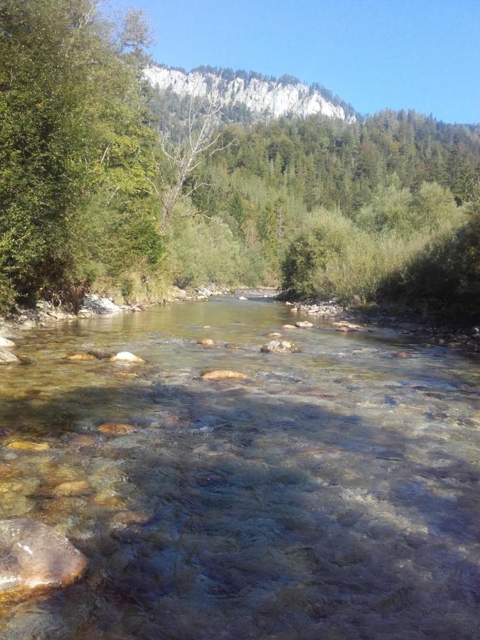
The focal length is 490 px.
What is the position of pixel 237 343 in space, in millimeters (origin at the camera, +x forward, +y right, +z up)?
(13680, -79, -659)

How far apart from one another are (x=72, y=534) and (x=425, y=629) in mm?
2392

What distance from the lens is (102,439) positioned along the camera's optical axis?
5602 millimetres

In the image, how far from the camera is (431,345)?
14820 millimetres

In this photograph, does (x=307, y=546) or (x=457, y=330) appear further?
(x=457, y=330)

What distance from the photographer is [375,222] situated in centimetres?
5234

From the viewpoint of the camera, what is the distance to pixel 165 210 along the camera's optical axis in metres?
32.2

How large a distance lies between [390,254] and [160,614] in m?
27.1

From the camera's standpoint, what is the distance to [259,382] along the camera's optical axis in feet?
29.0

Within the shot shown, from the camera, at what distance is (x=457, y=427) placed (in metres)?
6.40

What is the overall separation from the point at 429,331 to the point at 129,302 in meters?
15.8

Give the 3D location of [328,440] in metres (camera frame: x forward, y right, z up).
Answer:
(5.84, 1.04, -1.42)

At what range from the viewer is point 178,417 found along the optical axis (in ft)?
21.7

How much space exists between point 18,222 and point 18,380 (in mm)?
5452

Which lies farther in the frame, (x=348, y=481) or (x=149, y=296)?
(x=149, y=296)

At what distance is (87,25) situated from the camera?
83.0 ft

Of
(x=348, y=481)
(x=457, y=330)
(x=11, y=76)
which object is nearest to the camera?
(x=348, y=481)

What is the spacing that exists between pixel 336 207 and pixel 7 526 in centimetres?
4985

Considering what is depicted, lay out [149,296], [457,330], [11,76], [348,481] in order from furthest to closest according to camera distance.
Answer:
[149,296] → [457,330] → [11,76] → [348,481]

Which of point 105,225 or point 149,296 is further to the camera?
point 149,296

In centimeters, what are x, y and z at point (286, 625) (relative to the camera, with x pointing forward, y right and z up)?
(278, 26, -171)

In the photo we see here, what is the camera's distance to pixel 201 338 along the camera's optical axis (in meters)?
14.7

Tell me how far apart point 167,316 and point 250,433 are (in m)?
16.2
